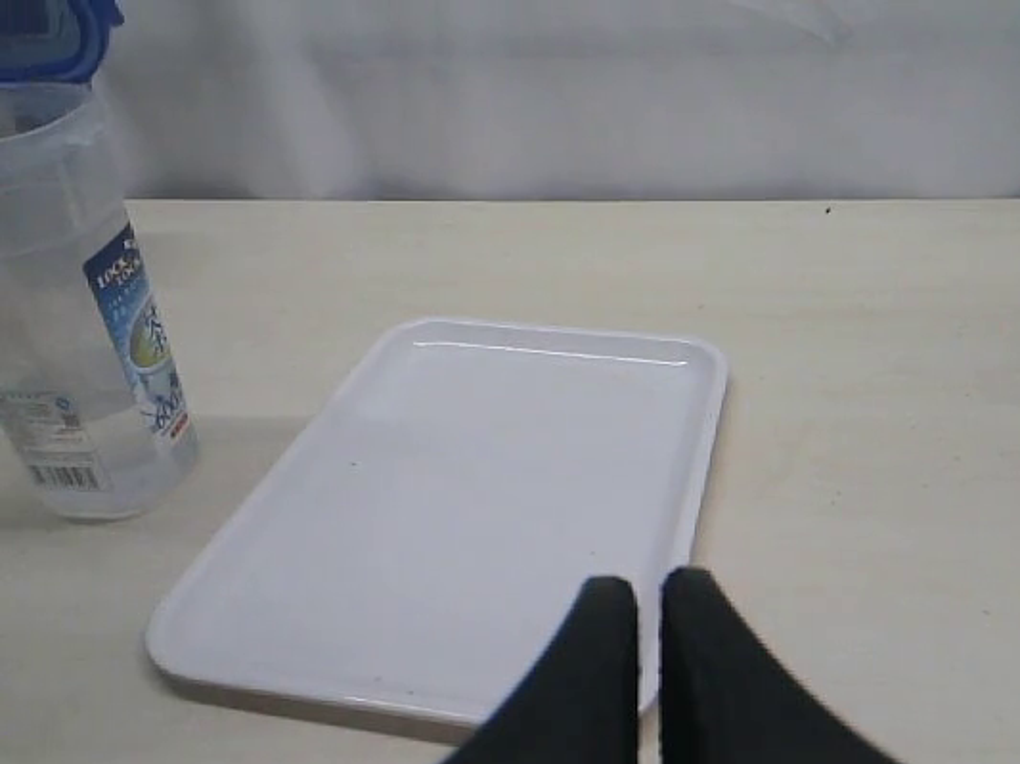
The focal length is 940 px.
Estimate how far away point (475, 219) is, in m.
0.70
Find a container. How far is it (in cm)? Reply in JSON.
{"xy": [87, 328], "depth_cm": 38.3}
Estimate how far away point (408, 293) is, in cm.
59.9
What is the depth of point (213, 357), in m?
0.54
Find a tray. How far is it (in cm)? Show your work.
Location: (460, 517)
Edges: (257, 486), (689, 558)
Apparent size = √((689 - 257)² + (558 - 486)²) = 438 px
Real size ≈ 20.0 cm
Distance from the camera = focal length · real size / apparent size = 940 · 20.0 / 438 = 42.9 cm
